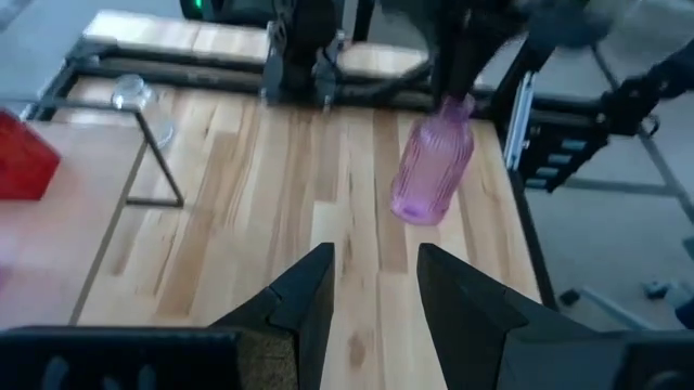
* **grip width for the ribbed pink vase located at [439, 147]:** 5.9 cm
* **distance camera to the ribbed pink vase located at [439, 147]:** 31.6 cm
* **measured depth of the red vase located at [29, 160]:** 29.6 cm
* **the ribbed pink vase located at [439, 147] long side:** 13.2 cm
